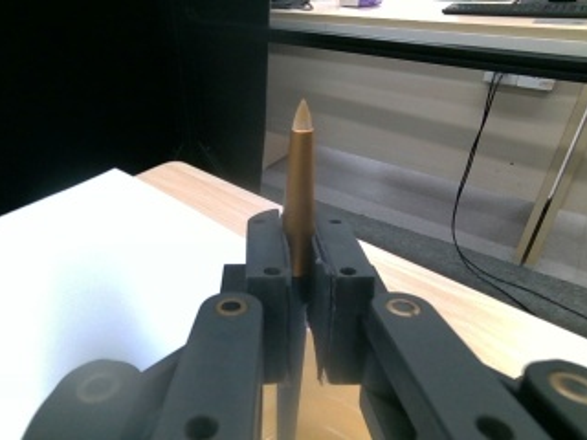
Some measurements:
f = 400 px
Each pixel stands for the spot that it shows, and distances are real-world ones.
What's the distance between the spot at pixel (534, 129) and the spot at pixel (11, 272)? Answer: Around 1.32 m.
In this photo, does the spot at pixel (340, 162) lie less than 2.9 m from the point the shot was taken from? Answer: Yes.
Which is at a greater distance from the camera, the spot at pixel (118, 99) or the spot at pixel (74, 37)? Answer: The spot at pixel (118, 99).
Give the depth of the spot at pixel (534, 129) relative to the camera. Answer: Around 1.20 m.
